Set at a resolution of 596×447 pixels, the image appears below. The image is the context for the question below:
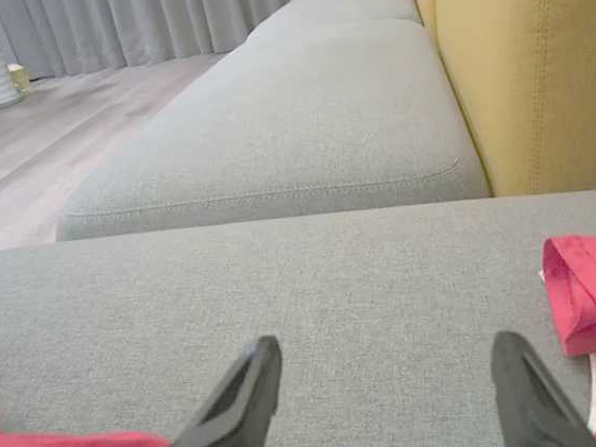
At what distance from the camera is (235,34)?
3.856m

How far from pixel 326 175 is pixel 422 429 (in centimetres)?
44.4

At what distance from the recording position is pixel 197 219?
0.669 meters

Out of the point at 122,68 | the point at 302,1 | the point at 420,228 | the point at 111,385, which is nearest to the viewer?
the point at 111,385

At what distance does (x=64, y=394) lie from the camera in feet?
1.004

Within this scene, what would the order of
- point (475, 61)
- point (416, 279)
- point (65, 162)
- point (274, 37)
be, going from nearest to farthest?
point (416, 279), point (475, 61), point (274, 37), point (65, 162)

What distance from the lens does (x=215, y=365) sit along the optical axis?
299 millimetres

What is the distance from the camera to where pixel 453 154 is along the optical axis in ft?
2.154

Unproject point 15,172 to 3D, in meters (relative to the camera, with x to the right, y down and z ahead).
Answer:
(-1.048, -0.178, 2.175)

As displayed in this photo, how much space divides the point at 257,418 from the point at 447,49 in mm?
1110

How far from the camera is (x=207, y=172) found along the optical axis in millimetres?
700

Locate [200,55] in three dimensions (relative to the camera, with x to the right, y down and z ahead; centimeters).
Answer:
(-64.7, -112.7, 393.0)

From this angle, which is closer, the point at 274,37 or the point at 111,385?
the point at 111,385

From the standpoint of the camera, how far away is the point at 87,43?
4.035 meters

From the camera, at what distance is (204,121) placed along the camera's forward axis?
2.782 feet

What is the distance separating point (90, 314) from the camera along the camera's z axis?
378mm

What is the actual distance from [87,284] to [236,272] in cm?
12.0

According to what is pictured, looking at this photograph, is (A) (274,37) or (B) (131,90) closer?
(A) (274,37)

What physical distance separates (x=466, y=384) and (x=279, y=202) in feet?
1.402

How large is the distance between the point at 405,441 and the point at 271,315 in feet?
0.429

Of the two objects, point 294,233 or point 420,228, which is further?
point 294,233

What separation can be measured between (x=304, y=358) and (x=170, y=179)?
1.524ft

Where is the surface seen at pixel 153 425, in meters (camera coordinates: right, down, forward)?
(-0.075, 0.104, 0.270)
